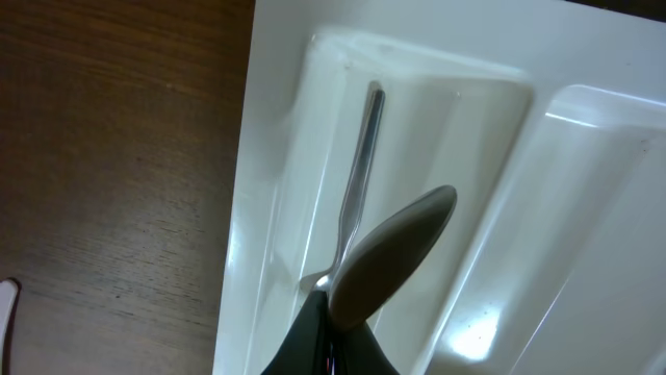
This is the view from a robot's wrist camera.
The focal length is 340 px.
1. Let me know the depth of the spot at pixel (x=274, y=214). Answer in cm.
The range from the camera to the spot at pixel (x=274, y=214) is 13.4 centimeters.
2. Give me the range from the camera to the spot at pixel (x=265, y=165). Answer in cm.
The estimated depth of the spot at pixel (x=265, y=165) from the camera is 12.6 centimeters.
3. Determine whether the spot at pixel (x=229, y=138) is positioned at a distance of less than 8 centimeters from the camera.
no
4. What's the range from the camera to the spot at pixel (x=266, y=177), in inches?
The camera is separated from the spot at pixel (x=266, y=177) by 5.0 inches.
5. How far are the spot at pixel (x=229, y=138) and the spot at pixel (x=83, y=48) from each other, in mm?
A string stretched from the spot at pixel (x=229, y=138) to the spot at pixel (x=83, y=48) would measure 85 millimeters.
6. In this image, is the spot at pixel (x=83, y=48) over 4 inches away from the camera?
yes
